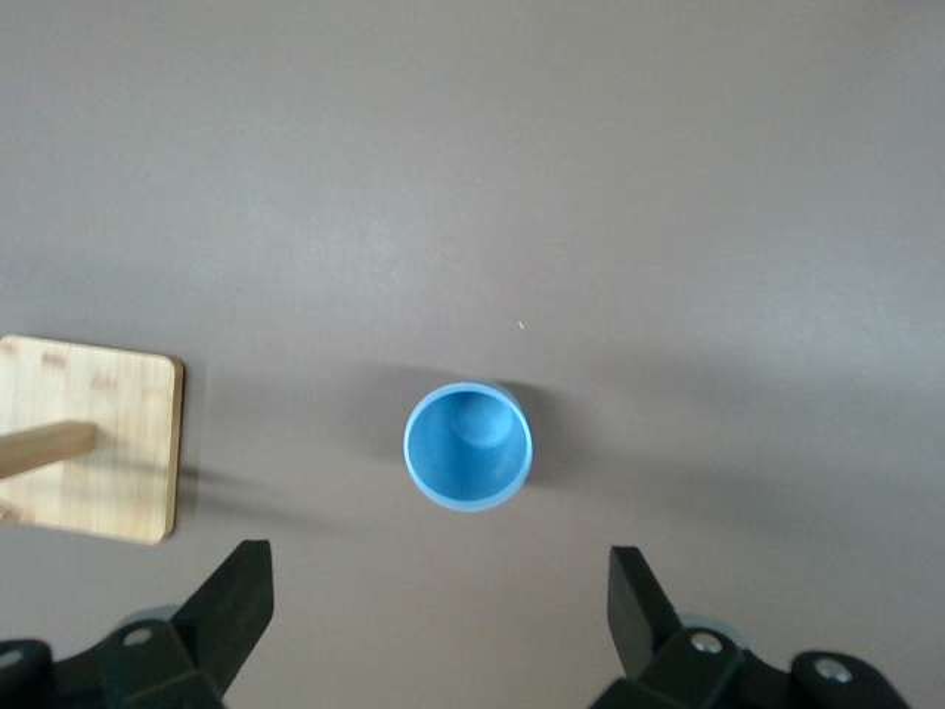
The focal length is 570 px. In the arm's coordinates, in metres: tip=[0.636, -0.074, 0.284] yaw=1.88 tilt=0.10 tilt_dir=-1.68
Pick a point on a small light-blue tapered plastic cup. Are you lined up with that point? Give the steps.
Small light-blue tapered plastic cup: pixel (467, 436)
Going straight down, the gripper lands at: (499, 421)
Error right in the image: about -0.026 m
Error up in the image: about -0.012 m
Image right, in the arm's axes = (cos(yaw), sin(yaw)) = (cos(1.88), sin(1.88)) = (-0.304, 0.953)
Image up, in the arm's axes = (-sin(yaw), cos(yaw)) = (-0.953, -0.304)
Move = error right * image right + error up * image up = -0.026 * (-0.304, 0.953) + (-0.012) * (-0.953, -0.304) = (0.019, -0.021) m
Goal = tip + move = (0.636, -0.074) + (0.019, -0.021) = (0.655, -0.095) m
Distance to move = sqrt(0.019^2 + (-0.021)^2) = 0.028 m
Lined up (within 0.02 m)? 0.028 >= 0.02, so no
